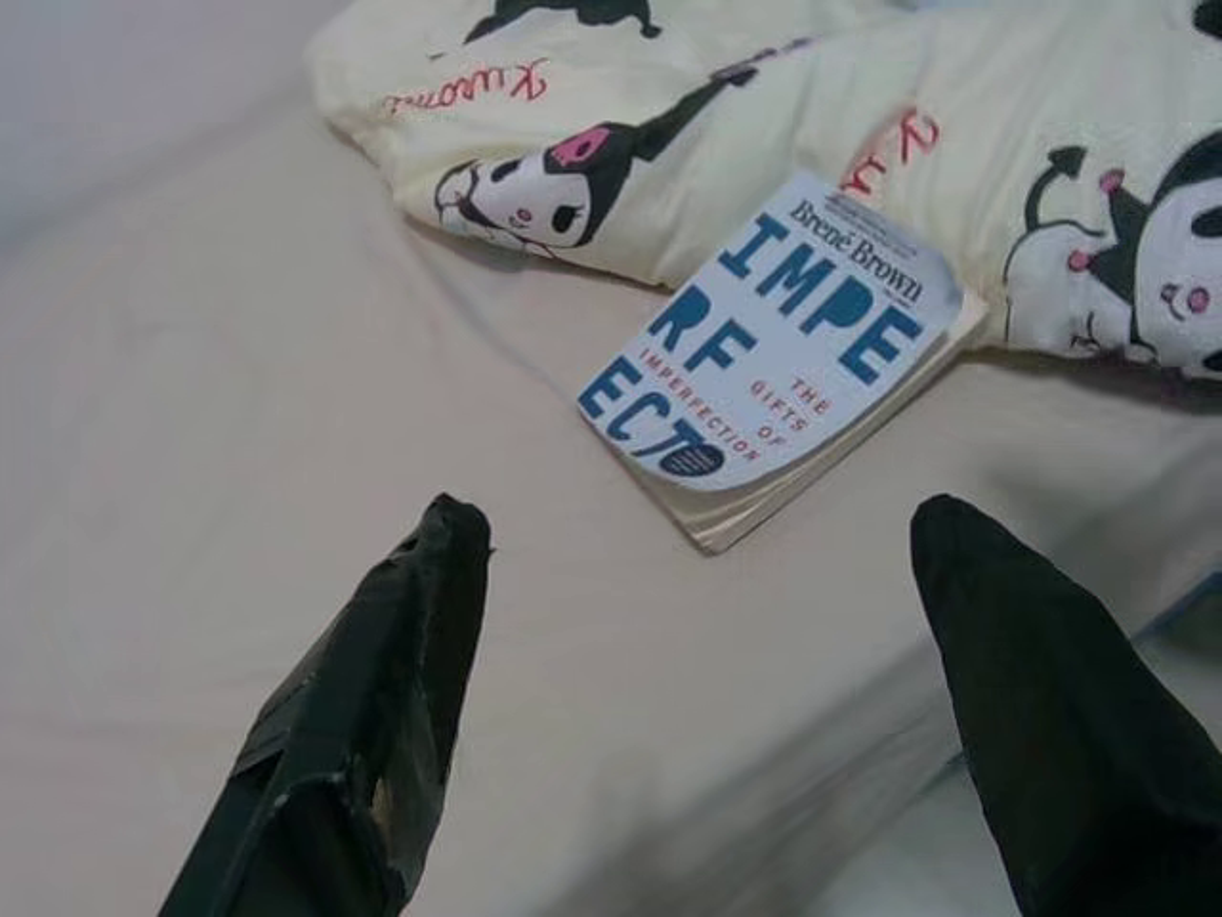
Is the breadth of the book smaller than 0.3 meters?
Answer: yes
Report the point-to-point distance between the book at pixel (825,316) and the pillow cloth at pixel (1041,134). Report lengths in m. Roughly is fine.
Answer: 0.14 meters
Please compare the pillow cloth and the sheet at pixel (252,367) and say which is nearer to the camera.
Answer: the pillow cloth
